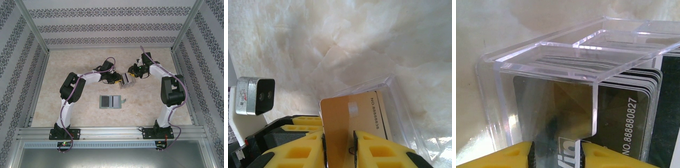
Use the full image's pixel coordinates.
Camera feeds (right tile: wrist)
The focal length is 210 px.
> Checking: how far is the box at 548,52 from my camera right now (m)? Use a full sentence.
In camera coordinates, the box at 548,52 has a depth of 0.103 m.
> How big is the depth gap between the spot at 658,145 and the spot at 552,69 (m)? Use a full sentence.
The depth of the spot at 658,145 minus the depth of the spot at 552,69 comes out to 0.025 m.
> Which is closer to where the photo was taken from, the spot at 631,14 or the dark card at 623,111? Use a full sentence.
When the spot at 631,14 and the dark card at 623,111 are compared by distance to the camera, the closer is the dark card at 623,111.
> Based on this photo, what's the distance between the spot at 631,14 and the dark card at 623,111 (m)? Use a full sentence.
The dark card at 623,111 lies at a distance from the spot at 631,14 of about 0.119 m.
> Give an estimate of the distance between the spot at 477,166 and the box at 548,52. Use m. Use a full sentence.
The distance separating the spot at 477,166 and the box at 548,52 is roughly 0.058 m.
